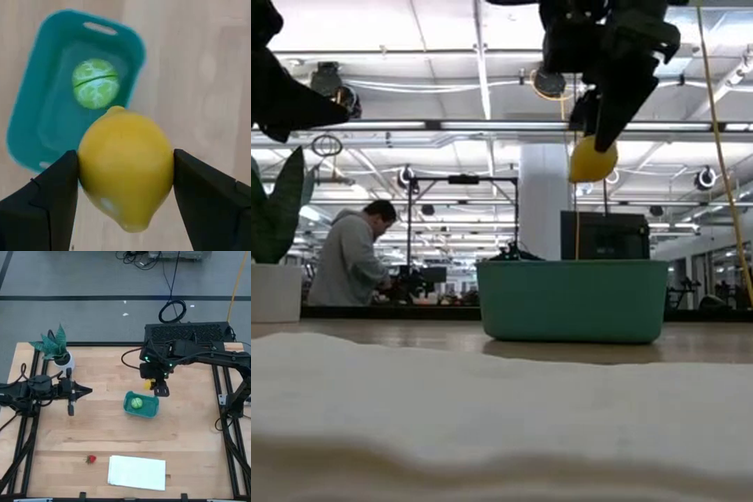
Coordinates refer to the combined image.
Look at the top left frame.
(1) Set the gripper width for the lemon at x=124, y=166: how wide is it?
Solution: about 4.2 centimetres
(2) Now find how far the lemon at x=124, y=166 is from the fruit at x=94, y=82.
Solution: about 15.4 centimetres
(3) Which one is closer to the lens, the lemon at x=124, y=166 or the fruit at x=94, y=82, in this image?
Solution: the lemon
